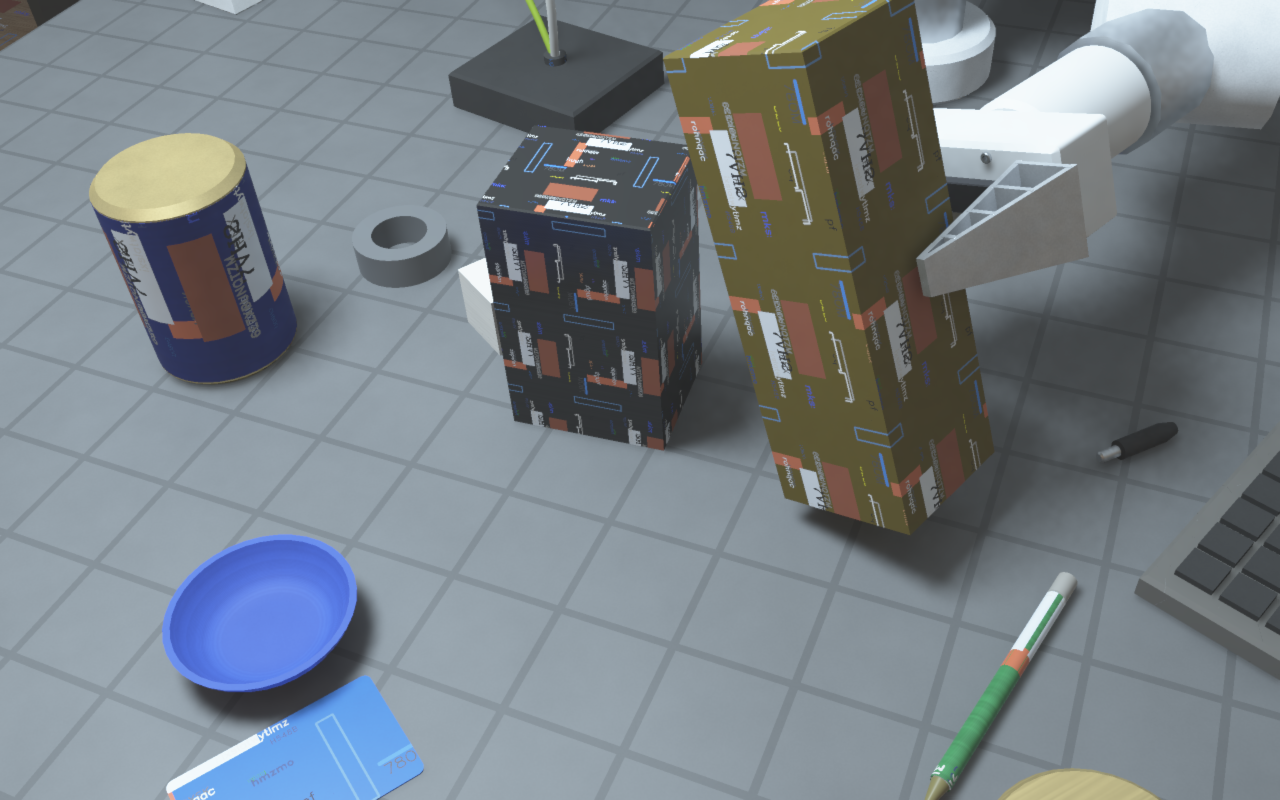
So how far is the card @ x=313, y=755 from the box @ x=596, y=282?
~22.4 cm
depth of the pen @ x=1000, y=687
47.7 cm or so.
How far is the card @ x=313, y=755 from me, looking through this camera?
It's roughly 48.1 cm from the lens.
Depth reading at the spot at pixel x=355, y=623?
52.7 cm, roughly.
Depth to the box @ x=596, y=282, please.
53.1 cm, roughly.
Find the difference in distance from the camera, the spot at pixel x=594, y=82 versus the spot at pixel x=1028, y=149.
30.6 cm farther.
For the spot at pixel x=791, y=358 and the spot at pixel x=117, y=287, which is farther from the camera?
The spot at pixel x=117, y=287, I'd say.
